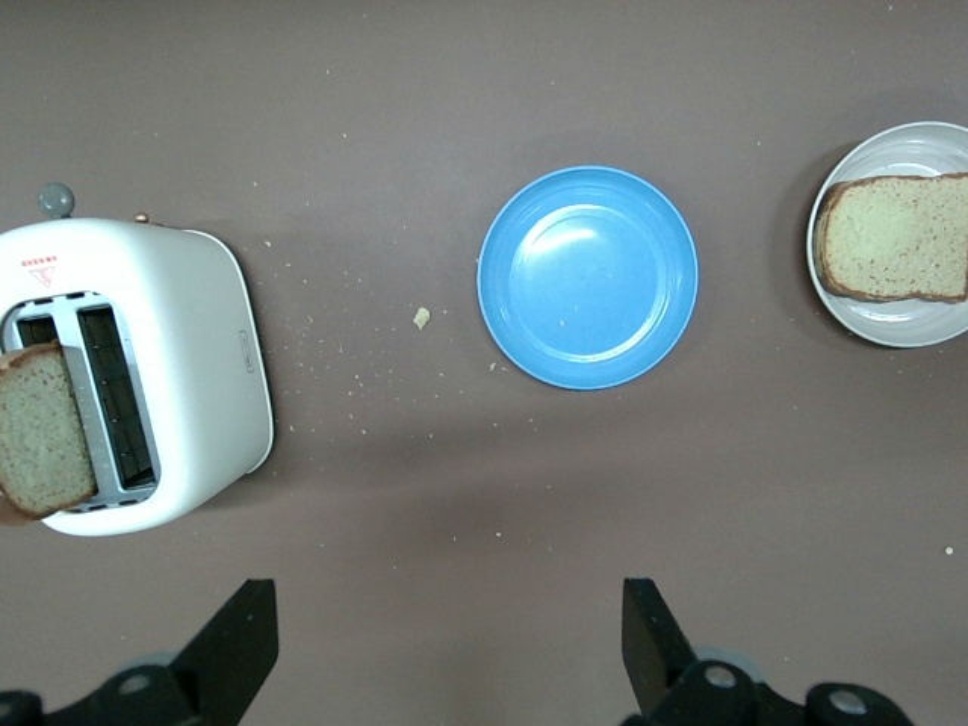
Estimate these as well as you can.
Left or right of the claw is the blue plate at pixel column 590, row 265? Right
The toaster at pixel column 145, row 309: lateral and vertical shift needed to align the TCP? 0.222 m left and 0.082 m up
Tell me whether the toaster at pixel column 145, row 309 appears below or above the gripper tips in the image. Above
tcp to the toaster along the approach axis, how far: 0.236 m
